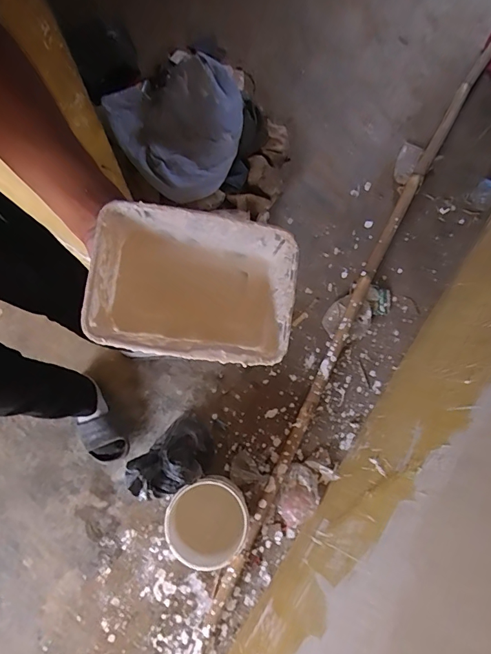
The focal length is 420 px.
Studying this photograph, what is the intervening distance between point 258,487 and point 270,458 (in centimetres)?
8.1

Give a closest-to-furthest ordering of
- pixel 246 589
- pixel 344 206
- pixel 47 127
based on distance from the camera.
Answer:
pixel 47 127
pixel 246 589
pixel 344 206

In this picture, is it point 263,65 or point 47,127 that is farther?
point 263,65

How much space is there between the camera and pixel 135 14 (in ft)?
5.587

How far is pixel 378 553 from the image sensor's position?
0.586 meters

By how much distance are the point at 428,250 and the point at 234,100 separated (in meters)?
0.721

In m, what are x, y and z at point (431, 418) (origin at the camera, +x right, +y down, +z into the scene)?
(0.310, 0.152, 0.692)

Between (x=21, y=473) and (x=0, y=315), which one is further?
(x=0, y=315)

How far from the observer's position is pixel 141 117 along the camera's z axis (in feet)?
3.580

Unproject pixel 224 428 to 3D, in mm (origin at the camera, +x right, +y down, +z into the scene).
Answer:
(-57, 276, 1129)

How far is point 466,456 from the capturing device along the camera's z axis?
52.4 centimetres

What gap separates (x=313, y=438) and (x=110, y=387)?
0.588m

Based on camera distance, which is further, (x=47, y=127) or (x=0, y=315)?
(x=0, y=315)

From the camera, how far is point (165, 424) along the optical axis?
1137mm

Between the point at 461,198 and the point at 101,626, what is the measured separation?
1585 millimetres

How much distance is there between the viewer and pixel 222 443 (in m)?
1.121

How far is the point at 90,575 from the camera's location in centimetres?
102.2

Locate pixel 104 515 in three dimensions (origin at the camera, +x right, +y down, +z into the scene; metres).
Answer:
(-0.360, 0.482, 1.061)

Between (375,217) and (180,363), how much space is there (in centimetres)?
74.3

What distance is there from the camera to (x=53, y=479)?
108.5 cm

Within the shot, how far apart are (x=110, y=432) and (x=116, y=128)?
80.4 cm

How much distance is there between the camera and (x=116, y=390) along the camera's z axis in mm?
1183

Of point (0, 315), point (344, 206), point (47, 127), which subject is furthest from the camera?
point (344, 206)
